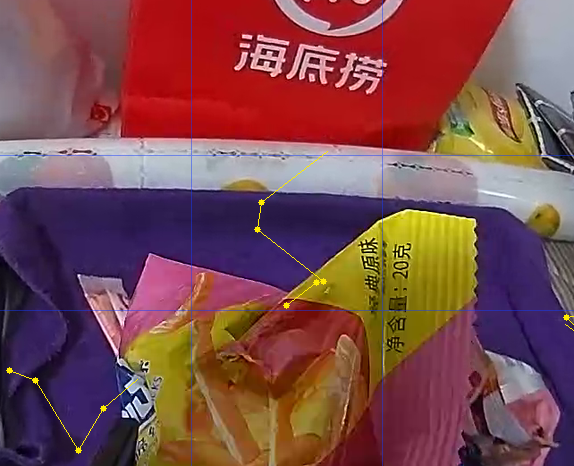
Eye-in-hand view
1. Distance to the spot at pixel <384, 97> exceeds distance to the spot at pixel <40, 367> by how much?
Approx. 13.4 centimeters
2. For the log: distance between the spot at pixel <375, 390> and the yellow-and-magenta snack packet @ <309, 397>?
Approx. 1.2 centimeters
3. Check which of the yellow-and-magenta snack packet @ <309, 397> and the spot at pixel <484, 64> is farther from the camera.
The spot at pixel <484, 64>
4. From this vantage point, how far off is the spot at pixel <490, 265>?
Approx. 36.7 centimeters
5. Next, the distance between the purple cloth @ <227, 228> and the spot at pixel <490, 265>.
Approx. 18.5 centimeters
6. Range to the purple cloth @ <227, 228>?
Approx. 31.7 centimeters
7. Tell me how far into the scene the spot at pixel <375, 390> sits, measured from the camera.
Approx. 9.4 centimeters
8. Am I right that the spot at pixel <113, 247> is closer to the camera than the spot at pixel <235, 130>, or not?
Yes
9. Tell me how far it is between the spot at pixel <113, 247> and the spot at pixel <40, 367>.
Approx. 8.5 centimeters
